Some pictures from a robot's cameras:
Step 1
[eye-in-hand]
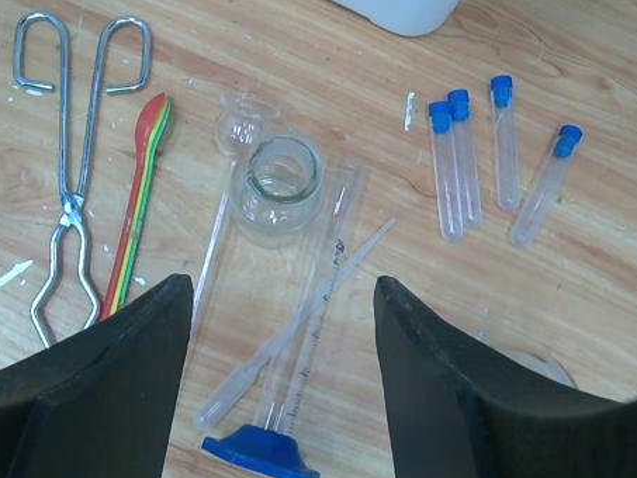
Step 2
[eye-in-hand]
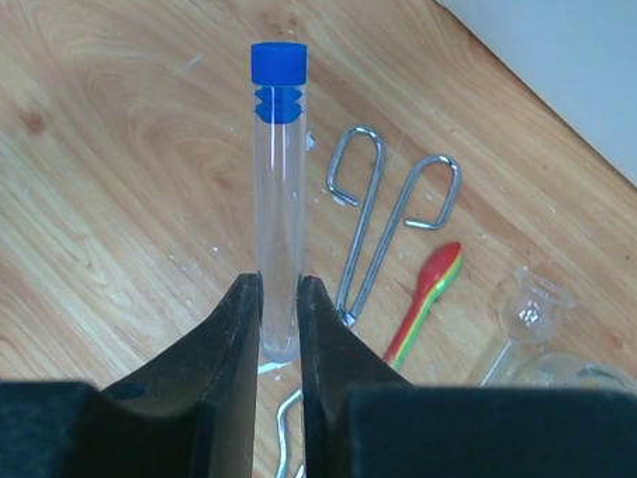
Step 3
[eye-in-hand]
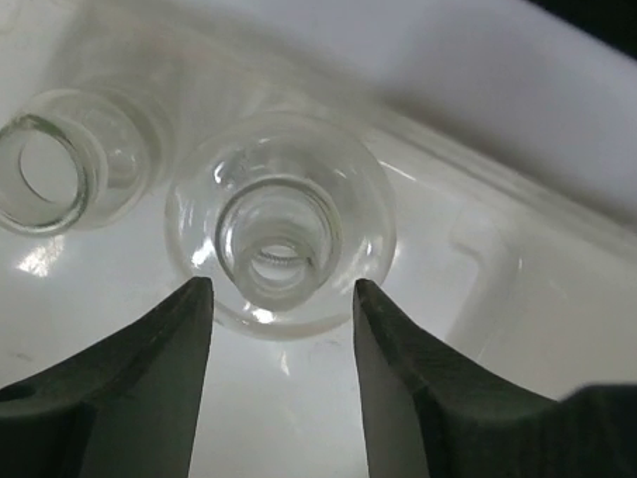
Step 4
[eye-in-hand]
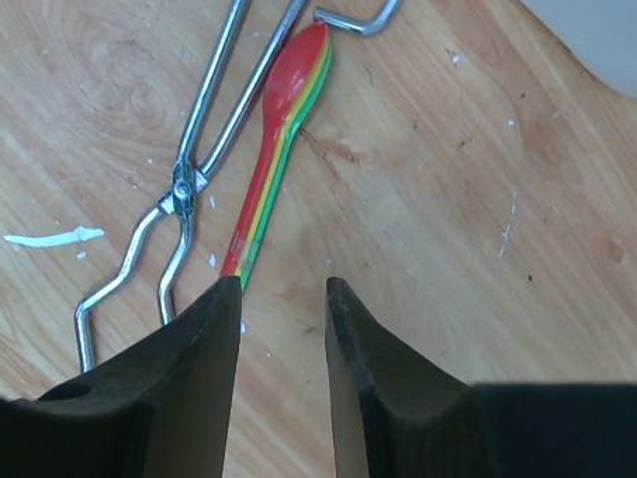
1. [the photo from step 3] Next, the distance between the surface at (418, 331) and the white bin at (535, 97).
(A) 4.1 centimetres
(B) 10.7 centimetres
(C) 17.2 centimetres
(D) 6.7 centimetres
(D)
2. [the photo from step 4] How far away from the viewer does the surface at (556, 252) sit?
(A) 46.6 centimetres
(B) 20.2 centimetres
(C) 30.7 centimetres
(B)
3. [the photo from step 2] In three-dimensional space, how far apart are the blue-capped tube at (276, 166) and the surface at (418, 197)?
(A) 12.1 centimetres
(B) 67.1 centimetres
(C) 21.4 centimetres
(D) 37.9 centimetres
(C)
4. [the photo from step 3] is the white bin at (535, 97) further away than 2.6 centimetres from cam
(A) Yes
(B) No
(A)
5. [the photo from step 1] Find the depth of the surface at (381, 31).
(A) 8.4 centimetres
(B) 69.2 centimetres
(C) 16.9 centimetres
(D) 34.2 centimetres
(D)
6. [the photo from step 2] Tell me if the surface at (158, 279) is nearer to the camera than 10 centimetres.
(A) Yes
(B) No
(B)
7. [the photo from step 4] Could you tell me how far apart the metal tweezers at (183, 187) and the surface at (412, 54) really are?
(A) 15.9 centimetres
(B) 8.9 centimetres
(B)
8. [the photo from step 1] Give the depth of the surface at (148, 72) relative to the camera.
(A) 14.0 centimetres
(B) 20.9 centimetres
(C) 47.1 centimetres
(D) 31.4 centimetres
(D)
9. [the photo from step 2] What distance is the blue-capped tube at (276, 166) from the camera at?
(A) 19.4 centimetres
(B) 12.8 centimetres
(B)
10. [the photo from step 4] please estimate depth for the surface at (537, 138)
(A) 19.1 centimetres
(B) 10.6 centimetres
(A)
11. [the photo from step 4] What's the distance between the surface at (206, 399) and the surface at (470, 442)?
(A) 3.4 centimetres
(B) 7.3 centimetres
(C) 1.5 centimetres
(B)
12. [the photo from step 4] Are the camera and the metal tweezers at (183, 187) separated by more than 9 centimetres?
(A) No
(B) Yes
(B)
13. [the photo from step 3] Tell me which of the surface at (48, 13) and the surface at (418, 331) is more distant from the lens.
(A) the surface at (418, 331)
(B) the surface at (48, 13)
(B)
